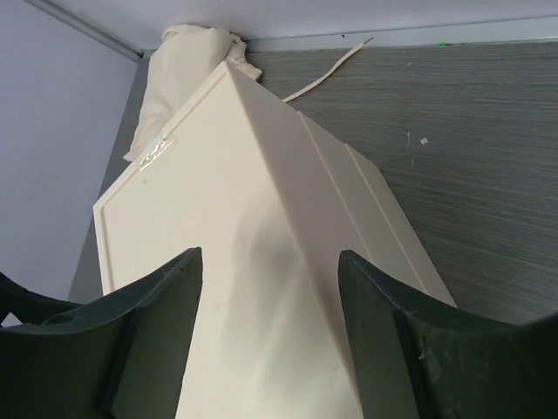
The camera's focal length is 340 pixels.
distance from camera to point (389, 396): 3.3 in
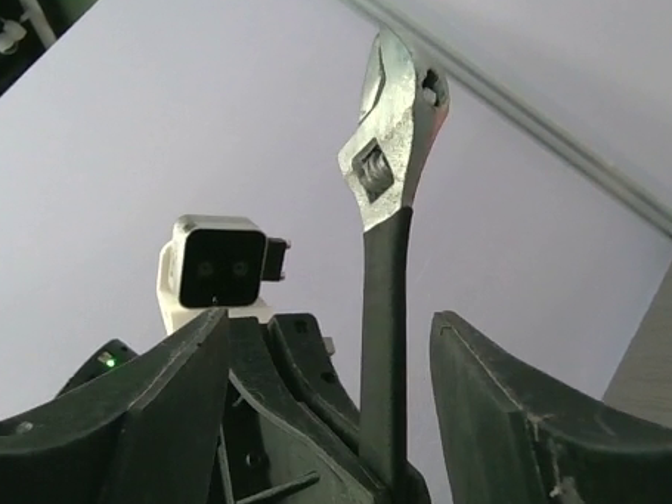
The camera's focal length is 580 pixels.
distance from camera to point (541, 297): 34.1 in
